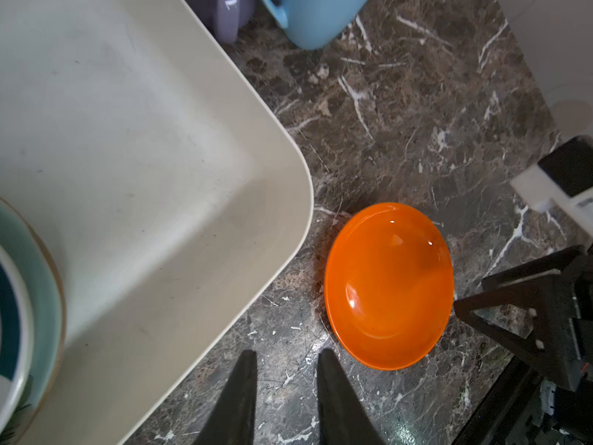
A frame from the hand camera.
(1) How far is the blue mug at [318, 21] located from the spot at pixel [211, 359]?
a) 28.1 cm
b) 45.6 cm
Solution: a
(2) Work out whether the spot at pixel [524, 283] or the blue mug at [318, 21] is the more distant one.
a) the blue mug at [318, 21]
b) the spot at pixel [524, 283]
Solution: a
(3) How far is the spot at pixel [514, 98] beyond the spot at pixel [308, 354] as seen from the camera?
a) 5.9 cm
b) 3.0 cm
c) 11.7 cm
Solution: c
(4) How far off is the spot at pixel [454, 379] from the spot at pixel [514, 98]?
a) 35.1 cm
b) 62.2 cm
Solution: a
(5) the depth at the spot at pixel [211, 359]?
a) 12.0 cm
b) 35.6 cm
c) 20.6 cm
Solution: c
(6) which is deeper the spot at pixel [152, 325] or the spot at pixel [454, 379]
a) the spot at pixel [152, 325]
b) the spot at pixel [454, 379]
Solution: b
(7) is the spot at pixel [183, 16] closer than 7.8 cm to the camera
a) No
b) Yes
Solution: a
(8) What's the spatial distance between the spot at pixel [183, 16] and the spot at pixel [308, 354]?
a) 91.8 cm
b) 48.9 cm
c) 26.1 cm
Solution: c
